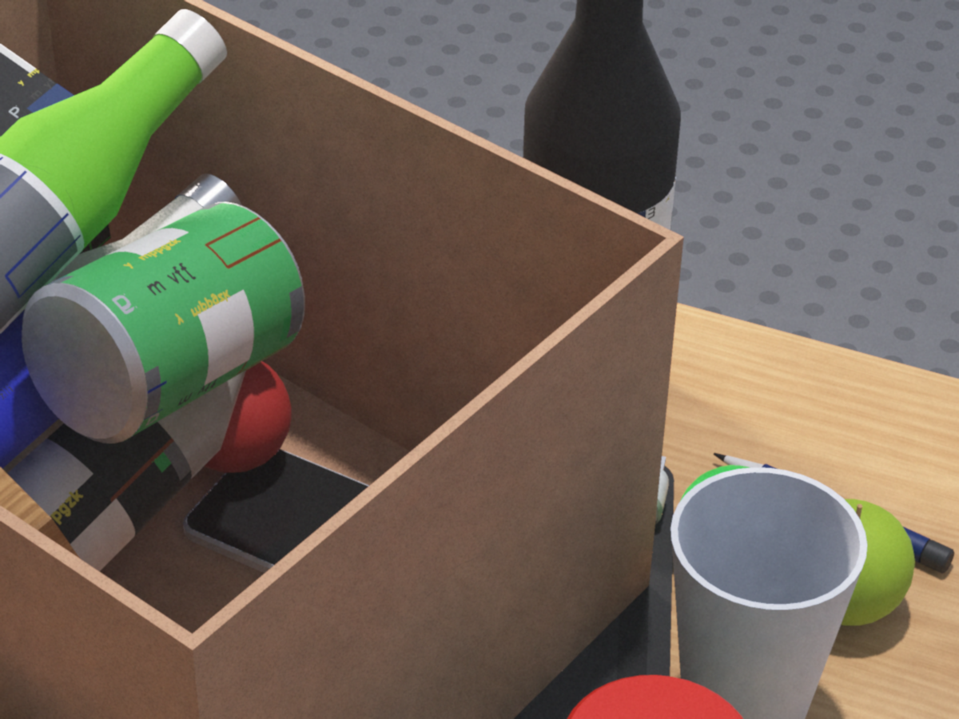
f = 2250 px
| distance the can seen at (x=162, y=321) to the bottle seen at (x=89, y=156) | 8.6 centimetres. |
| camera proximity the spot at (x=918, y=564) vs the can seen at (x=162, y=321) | The can seen at (x=162, y=321). |
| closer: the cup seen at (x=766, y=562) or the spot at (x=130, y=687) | The spot at (x=130, y=687). |
